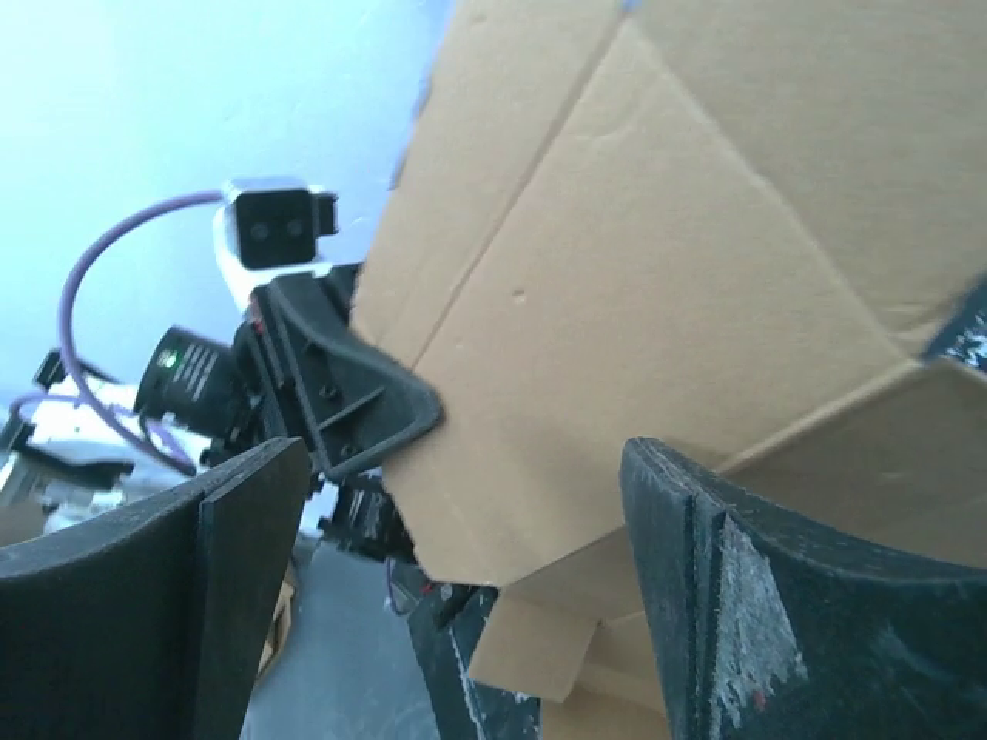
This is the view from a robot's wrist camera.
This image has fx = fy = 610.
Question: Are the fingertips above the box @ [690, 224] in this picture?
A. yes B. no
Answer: B

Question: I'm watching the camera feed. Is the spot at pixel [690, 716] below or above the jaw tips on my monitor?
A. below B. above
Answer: A

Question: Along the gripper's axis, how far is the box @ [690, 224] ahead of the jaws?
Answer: 1.7 cm

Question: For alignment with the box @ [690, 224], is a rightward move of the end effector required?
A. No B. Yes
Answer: B

